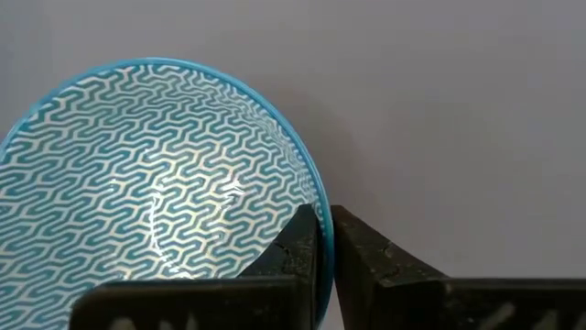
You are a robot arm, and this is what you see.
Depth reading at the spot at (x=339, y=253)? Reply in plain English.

Somewhere near 82 millimeters.

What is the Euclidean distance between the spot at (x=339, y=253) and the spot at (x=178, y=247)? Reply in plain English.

Roughly 84 millimeters.

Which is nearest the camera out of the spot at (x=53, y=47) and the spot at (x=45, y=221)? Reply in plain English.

The spot at (x=45, y=221) sits closer.

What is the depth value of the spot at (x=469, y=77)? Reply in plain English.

I'd say 142 millimeters.

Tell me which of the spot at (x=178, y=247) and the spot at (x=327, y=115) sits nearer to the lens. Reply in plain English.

The spot at (x=178, y=247), by the look of it.

